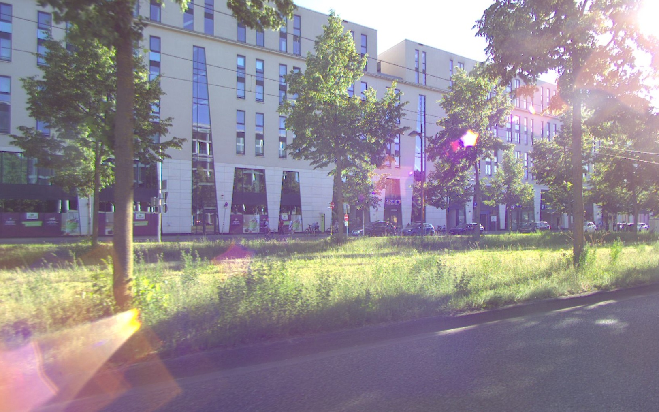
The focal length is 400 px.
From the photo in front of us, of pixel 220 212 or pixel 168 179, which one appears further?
pixel 220 212

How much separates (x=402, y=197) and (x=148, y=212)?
31.4 meters

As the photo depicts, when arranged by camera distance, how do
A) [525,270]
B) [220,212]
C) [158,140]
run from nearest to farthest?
[525,270]
[158,140]
[220,212]

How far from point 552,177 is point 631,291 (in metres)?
24.2

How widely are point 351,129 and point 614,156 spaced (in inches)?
1065

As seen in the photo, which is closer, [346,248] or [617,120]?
[617,120]

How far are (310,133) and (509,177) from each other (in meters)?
31.2

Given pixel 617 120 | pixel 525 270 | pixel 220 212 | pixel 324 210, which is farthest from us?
pixel 324 210

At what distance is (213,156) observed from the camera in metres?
41.1

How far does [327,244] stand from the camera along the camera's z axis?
17.0 metres

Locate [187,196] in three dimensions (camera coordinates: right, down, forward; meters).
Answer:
(-14.09, -0.91, 39.75)

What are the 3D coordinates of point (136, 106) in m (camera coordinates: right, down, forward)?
(-6.89, -3.40, 14.33)

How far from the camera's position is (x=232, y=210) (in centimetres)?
4162

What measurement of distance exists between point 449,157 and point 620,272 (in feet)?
57.8

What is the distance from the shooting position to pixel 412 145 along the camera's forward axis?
54.9 m

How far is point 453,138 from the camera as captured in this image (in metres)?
23.5

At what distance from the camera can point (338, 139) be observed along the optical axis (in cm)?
2020

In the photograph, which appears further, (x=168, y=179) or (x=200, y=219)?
(x=200, y=219)

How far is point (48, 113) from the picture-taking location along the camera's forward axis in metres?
14.0

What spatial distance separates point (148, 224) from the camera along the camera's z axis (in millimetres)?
38081

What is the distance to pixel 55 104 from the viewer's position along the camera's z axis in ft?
43.2

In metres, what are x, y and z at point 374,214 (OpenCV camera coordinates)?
(5.81, 1.01, 51.39)

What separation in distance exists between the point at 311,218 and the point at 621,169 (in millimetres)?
30441
